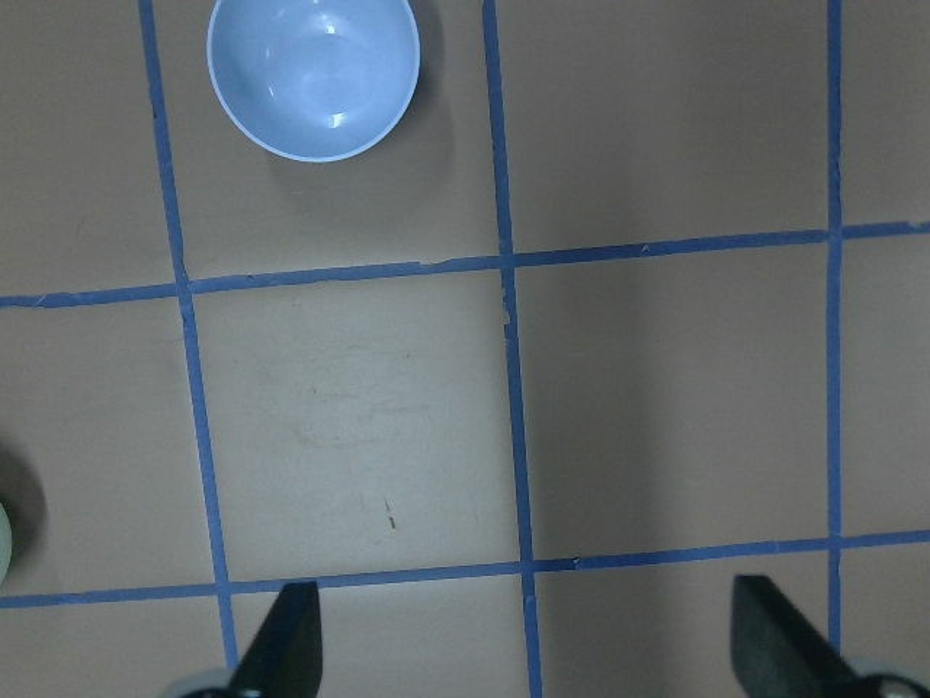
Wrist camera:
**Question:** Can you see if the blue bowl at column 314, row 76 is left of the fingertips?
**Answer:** yep

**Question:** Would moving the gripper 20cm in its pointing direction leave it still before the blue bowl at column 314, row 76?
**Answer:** yep

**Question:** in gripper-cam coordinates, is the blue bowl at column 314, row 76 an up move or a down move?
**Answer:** up

